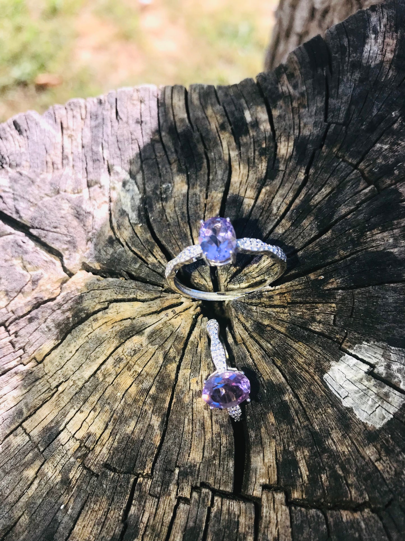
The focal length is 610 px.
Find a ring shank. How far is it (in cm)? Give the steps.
Pixel: (234, 294)
Endpoints: (169, 285), (286, 258)
Span in the image = √((286 - 169)² + (285 - 258)²) = 120 px
Real span ≈ 2.1 cm
Distance = focal length · real span / span in the image = 610 · 2.1 / 120 = 10.7 cm
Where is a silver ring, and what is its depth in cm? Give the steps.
Pixel: (220, 255)
Endpoints: (166, 267), (281, 250)
Span in the image = √((281 - 166)² + (267 - 250)²) = 116 px
Real span ≈ 2.0 cm
Distance = focal length · real span / span in the image = 610 · 2.0 / 116 = 10.5 cm
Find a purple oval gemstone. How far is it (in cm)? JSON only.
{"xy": [226, 389], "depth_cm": 9.5}
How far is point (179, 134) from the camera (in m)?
0.122
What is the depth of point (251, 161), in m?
0.118
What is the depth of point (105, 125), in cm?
12.4
